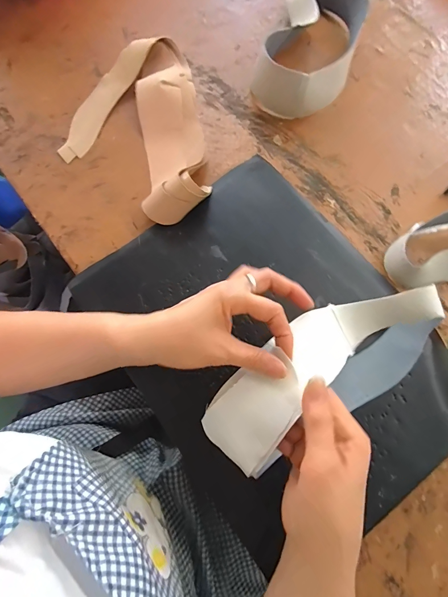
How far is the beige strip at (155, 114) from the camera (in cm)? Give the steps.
Endpoints: (157, 36), (70, 162)
Physical size ≈ 21.3 cm
Size in the image = √((157 − 70)² + (162 − 36)²) = 153 px
Focal length ≈ 320 px
Distance = focal length × physical size / size in the image = 320 × 21.3 / 153 = 44.5 cm
